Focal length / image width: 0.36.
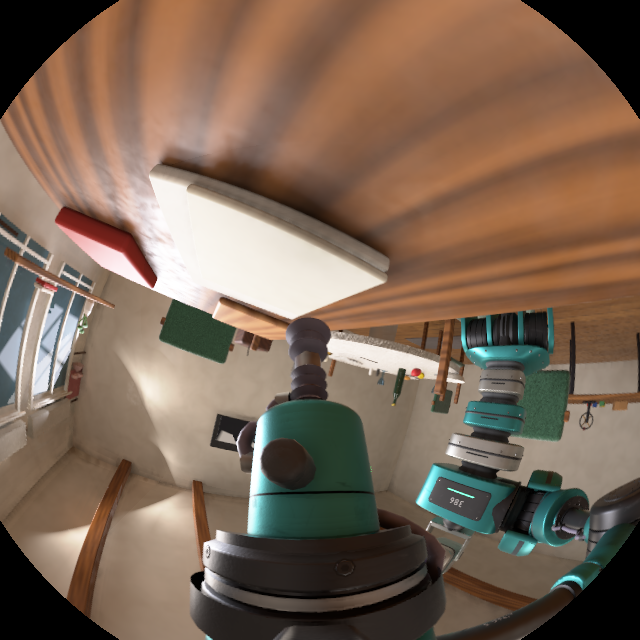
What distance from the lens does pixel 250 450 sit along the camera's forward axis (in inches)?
2.91

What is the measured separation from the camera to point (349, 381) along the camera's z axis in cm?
418.6

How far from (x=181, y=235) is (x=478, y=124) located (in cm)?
24.9

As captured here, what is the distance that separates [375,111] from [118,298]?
374.0 cm

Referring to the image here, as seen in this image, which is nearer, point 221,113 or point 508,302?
point 221,113

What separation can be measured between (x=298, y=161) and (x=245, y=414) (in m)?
3.636

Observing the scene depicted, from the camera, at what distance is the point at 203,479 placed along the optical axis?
2.677 metres

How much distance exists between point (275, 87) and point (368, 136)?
0.159 feet

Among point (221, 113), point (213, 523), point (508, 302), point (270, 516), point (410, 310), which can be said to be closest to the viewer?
point (270, 516)

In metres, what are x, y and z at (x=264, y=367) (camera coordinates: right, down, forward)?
(-0.865, 0.740, 3.423)

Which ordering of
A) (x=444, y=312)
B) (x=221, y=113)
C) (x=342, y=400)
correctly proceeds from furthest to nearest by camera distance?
1. (x=342, y=400)
2. (x=444, y=312)
3. (x=221, y=113)

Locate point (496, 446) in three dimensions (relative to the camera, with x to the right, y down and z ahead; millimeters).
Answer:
(361, 259, 315)

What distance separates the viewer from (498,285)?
0.148 m

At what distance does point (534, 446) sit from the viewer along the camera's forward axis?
7.457ft

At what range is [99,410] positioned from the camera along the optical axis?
79.57 inches

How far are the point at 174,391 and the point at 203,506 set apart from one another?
1711mm

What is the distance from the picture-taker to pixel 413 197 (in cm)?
10.6

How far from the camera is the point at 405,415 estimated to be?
4928mm

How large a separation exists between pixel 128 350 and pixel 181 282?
314.9 cm

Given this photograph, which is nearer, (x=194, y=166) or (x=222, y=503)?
(x=194, y=166)

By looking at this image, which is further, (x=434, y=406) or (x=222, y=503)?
(x=222, y=503)

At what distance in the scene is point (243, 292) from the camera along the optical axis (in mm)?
303

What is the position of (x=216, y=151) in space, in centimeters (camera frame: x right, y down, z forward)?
(-6.3, -10.2, 10.1)
